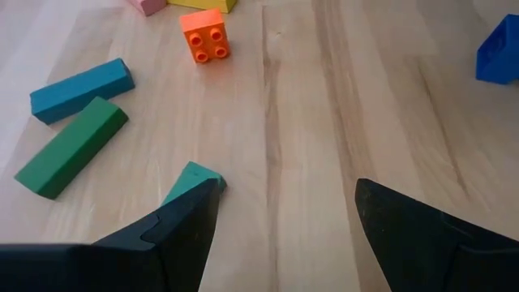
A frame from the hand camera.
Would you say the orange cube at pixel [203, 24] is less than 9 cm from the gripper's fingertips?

nope

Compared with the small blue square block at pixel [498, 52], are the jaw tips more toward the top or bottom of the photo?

The jaw tips are nearer the bottom of the photo than the small blue square block at pixel [498, 52].

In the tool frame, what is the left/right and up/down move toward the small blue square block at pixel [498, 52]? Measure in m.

Go 0.149 m to the right and 0.057 m up.

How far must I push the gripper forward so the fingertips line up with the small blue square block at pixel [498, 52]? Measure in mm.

Close to 91 mm.

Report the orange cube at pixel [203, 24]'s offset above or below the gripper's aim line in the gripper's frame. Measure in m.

The up/down offset of the orange cube at pixel [203, 24] from the tool axis, in the gripper frame, is 0.076 m up.

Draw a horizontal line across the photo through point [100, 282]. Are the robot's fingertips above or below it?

The robot's fingertips appear above point [100, 282] in the photo.

